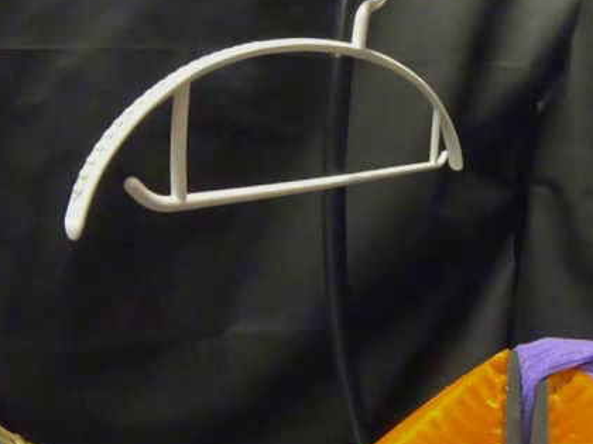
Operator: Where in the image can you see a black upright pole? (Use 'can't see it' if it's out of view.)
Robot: (336, 237)
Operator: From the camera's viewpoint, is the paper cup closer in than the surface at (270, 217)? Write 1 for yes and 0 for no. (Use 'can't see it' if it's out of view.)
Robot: can't see it
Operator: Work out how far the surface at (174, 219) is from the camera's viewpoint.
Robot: 0.509 meters
